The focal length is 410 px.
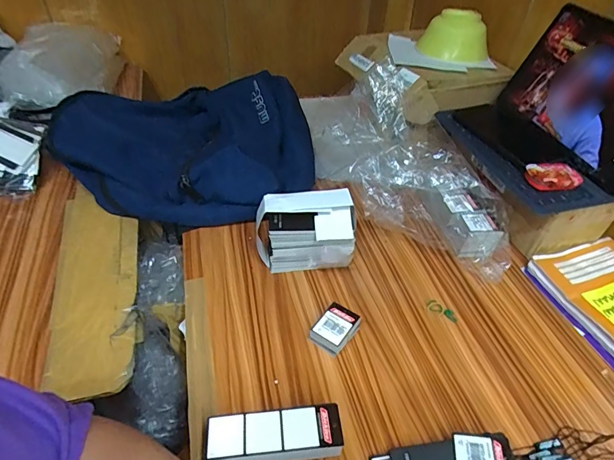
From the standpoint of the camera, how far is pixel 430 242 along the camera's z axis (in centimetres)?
58.7

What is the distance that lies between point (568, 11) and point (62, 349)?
2.723ft

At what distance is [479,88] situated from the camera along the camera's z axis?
704 millimetres

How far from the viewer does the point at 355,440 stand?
404 mm

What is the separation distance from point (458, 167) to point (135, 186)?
18.91 inches

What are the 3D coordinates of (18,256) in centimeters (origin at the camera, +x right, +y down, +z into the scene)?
(-41.1, 3.7, 58.1)

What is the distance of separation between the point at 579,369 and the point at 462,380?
0.141 m

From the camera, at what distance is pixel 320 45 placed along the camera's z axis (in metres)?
1.241

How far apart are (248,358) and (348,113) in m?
0.393

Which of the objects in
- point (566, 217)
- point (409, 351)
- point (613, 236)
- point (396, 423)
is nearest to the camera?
point (396, 423)

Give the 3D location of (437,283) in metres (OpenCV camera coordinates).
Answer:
(0.180, 0.074, 0.563)

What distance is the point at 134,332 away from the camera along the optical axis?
48.7cm

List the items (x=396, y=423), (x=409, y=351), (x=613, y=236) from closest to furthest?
(x=396, y=423), (x=409, y=351), (x=613, y=236)

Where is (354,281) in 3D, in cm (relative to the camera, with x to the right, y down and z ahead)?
(6.5, 7.0, 55.7)

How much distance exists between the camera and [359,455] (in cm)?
39.2

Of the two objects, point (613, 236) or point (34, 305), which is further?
point (613, 236)

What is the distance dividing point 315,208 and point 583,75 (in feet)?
1.421

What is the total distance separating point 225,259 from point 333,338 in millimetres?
206

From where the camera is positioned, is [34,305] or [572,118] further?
[572,118]

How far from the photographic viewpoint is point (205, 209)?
1.973 ft

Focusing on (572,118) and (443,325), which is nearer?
(443,325)

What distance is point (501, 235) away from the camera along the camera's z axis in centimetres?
56.2

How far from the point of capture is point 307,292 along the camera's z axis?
545mm
